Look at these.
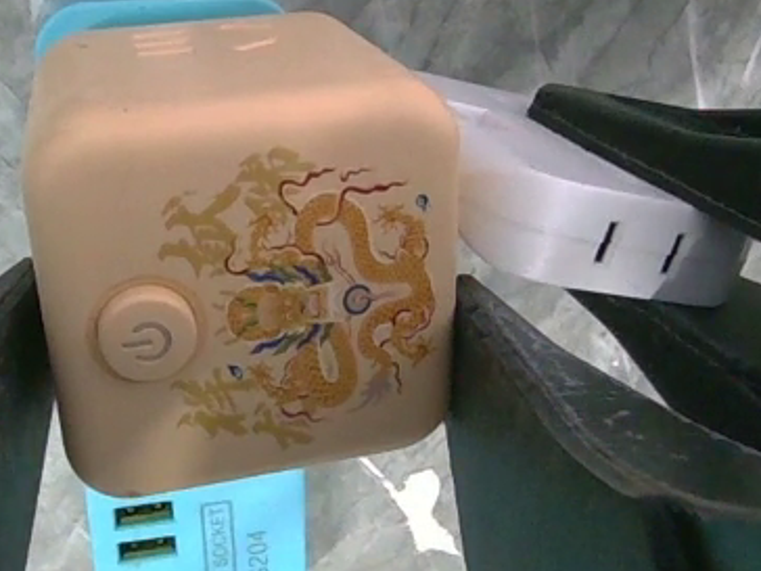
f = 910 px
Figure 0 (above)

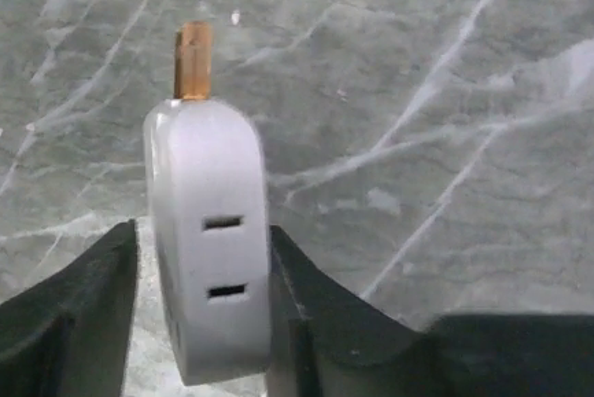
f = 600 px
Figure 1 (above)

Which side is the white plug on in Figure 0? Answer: right
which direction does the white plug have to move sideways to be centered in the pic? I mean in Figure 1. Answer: right
